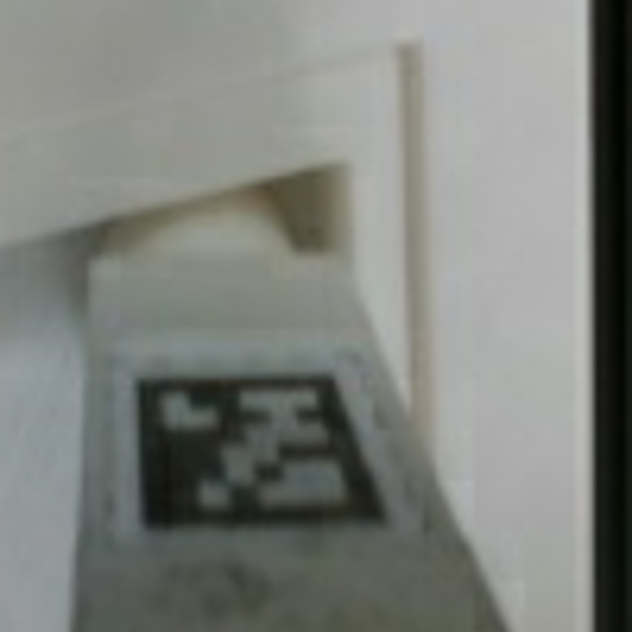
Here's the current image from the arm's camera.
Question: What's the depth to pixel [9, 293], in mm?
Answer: 146 mm

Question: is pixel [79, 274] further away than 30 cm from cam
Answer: no

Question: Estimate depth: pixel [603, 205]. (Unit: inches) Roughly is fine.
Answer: 6 in

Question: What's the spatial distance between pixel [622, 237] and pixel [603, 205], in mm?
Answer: 5 mm

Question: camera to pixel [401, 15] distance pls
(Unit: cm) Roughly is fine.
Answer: 12 cm

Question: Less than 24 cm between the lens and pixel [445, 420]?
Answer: yes

